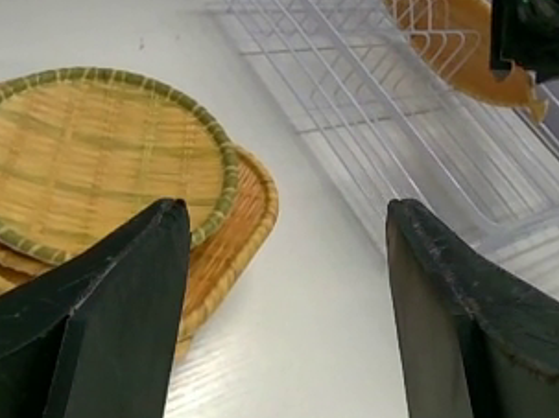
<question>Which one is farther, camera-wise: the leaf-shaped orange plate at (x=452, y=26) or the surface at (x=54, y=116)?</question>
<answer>the leaf-shaped orange plate at (x=452, y=26)</answer>
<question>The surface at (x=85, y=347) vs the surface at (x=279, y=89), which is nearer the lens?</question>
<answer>the surface at (x=85, y=347)</answer>
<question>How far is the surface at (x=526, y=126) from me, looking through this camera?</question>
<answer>34.5 in</answer>
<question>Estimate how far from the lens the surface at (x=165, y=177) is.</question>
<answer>19.2 in</answer>
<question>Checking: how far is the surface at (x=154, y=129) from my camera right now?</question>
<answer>20.2 in</answer>
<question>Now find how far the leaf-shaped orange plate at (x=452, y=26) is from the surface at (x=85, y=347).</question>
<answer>30.0 in</answer>
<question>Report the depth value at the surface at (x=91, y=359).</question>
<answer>3.6 in</answer>
